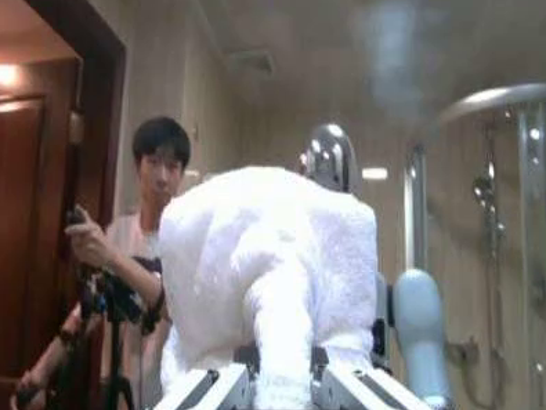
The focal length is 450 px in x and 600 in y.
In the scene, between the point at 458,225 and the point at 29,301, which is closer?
the point at 29,301

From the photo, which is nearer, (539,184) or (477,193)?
(539,184)

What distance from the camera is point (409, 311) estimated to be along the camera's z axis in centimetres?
100.5

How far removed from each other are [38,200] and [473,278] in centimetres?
233.0

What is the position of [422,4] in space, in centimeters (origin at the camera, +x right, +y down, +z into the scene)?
(69.6, -70.6, 211.9)

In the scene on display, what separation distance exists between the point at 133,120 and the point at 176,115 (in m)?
0.22

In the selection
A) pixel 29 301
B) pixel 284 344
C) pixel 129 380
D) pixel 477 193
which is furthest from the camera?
pixel 477 193

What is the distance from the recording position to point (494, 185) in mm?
2640

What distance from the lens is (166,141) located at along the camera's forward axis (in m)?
1.56

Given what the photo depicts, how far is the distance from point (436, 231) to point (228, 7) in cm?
155.8

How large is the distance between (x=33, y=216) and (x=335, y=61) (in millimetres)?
1671

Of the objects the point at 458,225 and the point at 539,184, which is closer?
the point at 539,184

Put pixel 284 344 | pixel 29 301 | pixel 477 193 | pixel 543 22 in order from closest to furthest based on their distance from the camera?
pixel 284 344 → pixel 29 301 → pixel 543 22 → pixel 477 193

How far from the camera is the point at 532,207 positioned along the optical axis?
2086mm

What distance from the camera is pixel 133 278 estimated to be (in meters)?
1.34

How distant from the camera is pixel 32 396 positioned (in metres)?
1.35

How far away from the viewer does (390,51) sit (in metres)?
2.44

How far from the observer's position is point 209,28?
2.31m

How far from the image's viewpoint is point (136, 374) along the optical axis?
147.1 centimetres

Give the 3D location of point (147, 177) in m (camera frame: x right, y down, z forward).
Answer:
(-0.450, -0.075, 1.566)

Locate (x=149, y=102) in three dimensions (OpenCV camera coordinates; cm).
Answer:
(-58.1, -36.1, 207.0)

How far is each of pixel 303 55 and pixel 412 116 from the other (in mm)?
877

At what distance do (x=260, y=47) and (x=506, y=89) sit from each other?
121.7 centimetres
